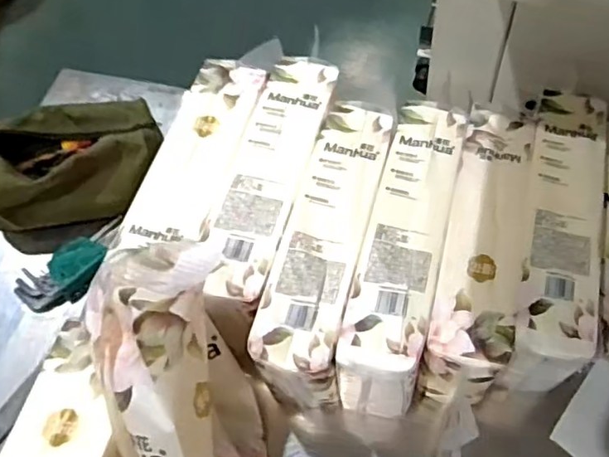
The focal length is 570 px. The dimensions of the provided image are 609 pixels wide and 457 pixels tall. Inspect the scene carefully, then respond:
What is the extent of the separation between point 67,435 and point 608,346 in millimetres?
580

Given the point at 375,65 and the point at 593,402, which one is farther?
the point at 375,65

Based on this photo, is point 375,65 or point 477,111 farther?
point 375,65

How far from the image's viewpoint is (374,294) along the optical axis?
59.1 centimetres

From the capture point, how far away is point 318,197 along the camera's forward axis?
66.6 cm

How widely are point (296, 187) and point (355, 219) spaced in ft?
0.261

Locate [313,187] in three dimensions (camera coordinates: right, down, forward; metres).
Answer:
(0.015, -0.048, 0.674)

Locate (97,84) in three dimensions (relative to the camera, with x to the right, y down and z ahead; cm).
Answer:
(-32.3, -23.1, 100.6)

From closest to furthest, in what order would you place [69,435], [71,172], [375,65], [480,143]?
[69,435], [480,143], [71,172], [375,65]

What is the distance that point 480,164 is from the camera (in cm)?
66.7

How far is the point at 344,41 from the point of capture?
2274mm

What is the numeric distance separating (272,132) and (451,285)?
0.294 metres

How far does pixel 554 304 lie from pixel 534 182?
0.158 meters

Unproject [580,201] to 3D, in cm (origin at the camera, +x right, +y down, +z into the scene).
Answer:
(32.7, -3.3, 63.2)

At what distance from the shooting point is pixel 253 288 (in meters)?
0.619

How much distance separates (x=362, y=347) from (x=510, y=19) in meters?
0.480

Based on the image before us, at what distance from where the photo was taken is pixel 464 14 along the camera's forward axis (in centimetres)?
76.3

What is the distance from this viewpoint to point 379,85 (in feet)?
7.384

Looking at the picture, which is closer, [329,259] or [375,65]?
[329,259]

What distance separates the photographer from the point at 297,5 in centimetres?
241.5

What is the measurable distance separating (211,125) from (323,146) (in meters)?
0.141

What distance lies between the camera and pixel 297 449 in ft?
2.186

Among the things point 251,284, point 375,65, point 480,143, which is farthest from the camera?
point 375,65
